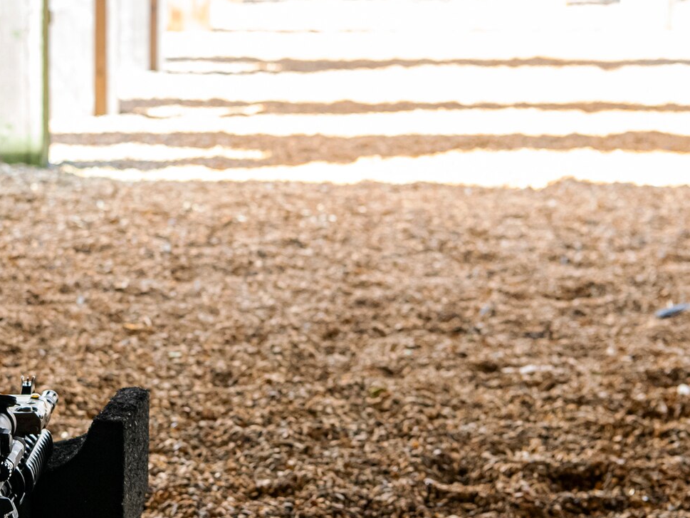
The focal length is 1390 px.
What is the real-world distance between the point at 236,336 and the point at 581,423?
1239 millimetres

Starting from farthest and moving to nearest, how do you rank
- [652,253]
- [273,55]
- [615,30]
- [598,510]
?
[615,30] > [273,55] > [652,253] > [598,510]

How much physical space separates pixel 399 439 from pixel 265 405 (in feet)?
1.44

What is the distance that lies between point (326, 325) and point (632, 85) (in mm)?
8496

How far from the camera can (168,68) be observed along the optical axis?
13428mm

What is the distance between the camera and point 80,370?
412cm

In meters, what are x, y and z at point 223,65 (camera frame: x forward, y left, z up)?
(13.96, 1.22, 1.95)

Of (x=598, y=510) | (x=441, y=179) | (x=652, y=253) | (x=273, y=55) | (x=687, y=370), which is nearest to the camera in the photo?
(x=598, y=510)

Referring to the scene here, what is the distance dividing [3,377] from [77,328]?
0.57m

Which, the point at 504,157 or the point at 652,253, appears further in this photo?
the point at 504,157

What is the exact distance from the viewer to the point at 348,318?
4.80 m

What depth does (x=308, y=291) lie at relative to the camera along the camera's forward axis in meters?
5.13

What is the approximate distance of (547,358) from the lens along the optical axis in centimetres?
444

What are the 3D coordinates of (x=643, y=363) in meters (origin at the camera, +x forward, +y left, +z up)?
(4.39, -0.92, -0.33)

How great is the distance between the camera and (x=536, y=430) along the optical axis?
3799mm

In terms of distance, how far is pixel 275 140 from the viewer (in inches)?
354

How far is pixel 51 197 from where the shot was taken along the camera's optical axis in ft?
21.8

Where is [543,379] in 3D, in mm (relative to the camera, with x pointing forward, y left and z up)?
(4221, -592, -362)

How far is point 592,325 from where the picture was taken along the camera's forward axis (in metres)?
4.82

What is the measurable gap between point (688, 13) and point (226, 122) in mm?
12623

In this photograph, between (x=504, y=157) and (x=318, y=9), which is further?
(x=318, y=9)

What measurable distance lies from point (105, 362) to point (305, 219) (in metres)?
2.30
